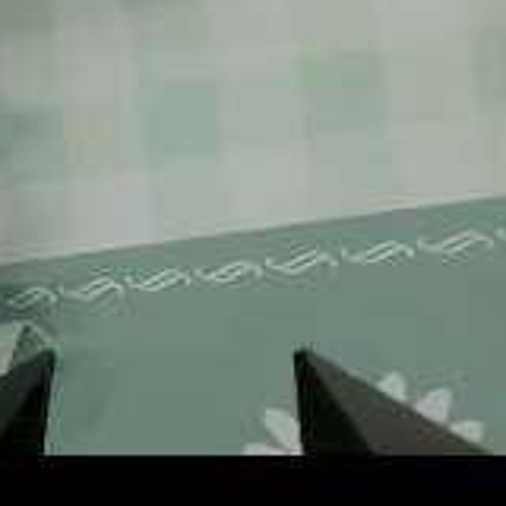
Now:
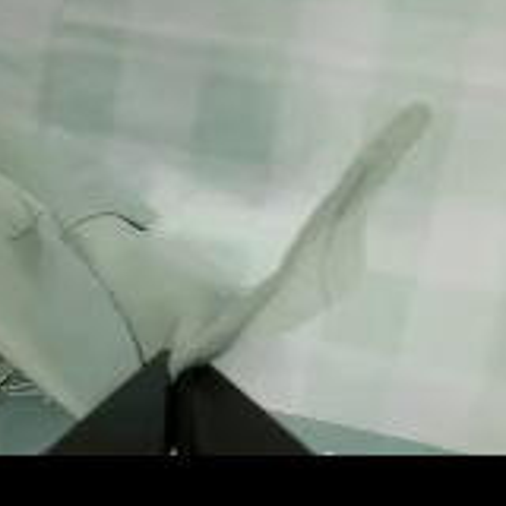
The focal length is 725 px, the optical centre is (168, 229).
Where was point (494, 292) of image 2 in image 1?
[300, 57]
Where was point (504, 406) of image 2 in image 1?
[349, 160]
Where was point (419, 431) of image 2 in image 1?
[281, 214]
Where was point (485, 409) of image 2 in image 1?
[333, 170]
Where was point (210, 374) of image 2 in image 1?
on the gripper
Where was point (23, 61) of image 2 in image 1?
out of view
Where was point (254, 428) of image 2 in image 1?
on the gripper
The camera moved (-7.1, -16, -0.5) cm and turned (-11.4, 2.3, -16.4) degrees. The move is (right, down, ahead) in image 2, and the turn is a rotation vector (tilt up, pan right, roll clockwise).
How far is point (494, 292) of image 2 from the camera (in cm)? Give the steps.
In image 1: (300, 57)
Lens distortion: small
Without the rotation = (300, 57) rotated by (11.4, -2.3, 16.4) degrees = (345, -57)
Parallax in y = -57 − 292 = -349 px
Pixels from centre = -57 − 229 = -286 px
Depth = (focal length × move down − pixels from centre × move ahead) ÷ parallax = (725 × (-16) − (-286) × (-0.5)) ÷ (-349) = (-11600 − 143) ÷ (-349) = -11743 ÷ (-349) = 33.6 cm
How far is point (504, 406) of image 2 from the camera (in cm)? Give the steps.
In image 1: (349, 160)
Lens distortion: small
Without the rotation = (349, 160) rotated by (11.4, -2.3, 16.4) degrees = (357, 65)
Parallax in y = 65 − 406 = -341 px
Pixels from centre = 65 − 229 = -164 px
Depth = (focal length × move down − pixels from centre × move ahead) ÷ parallax = (725 × (-16) − (-164) × (-0.5)) ÷ (-341) = (-11600 − 82) ÷ (-341) = -11682 ÷ (-341) = 34.3 cm
